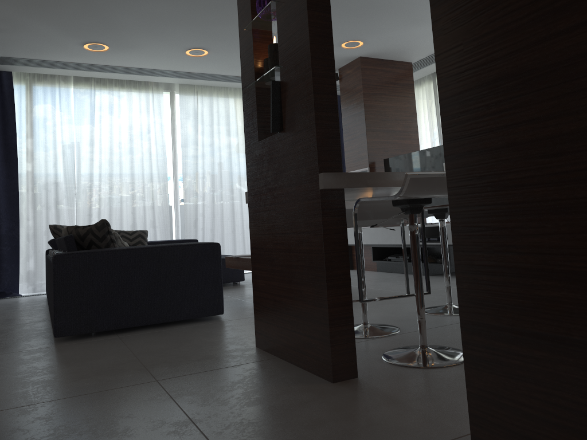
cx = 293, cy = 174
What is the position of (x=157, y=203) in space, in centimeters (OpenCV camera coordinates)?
(-175, 36, 652)

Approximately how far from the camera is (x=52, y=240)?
457cm

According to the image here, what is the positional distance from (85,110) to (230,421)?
5528 millimetres

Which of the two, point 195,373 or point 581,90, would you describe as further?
point 195,373

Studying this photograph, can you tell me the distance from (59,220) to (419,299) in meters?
5.03

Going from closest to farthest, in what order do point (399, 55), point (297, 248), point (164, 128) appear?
point (297, 248)
point (399, 55)
point (164, 128)

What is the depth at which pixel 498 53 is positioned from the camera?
1.15 meters

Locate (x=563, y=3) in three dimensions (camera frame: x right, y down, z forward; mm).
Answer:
(540, -343, 1011)

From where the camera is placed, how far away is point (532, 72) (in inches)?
42.4

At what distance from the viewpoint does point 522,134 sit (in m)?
1.10

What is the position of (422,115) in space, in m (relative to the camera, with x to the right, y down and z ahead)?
(1.87, -0.86, 7.34)

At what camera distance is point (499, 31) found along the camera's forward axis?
3.78 feet

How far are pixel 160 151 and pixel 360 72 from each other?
109 inches

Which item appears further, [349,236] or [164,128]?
[164,128]

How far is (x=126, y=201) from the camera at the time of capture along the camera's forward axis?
637 cm

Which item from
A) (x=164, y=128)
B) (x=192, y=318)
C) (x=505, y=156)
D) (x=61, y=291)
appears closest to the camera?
(x=505, y=156)

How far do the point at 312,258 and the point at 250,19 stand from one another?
1241 mm

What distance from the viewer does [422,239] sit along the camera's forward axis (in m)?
2.39

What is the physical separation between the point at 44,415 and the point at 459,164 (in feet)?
5.06

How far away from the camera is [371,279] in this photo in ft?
16.6

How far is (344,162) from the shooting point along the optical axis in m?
7.73

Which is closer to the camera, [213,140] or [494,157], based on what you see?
[494,157]

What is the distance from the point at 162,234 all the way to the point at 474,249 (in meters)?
5.71
